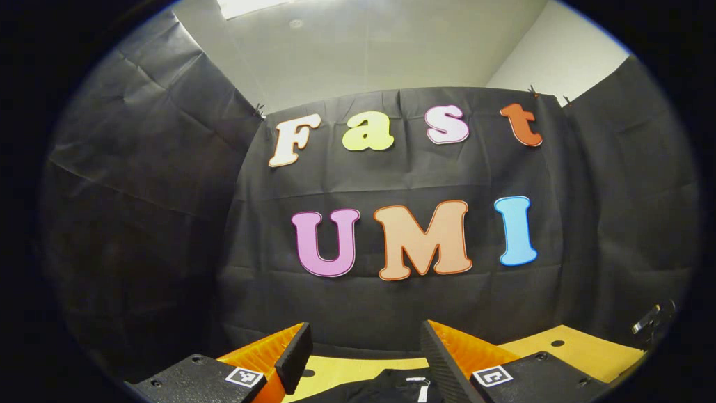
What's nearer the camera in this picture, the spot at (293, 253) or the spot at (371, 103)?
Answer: spot at (293, 253)
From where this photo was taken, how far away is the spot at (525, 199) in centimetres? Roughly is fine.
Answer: 65
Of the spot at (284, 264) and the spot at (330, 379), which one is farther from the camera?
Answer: spot at (284, 264)
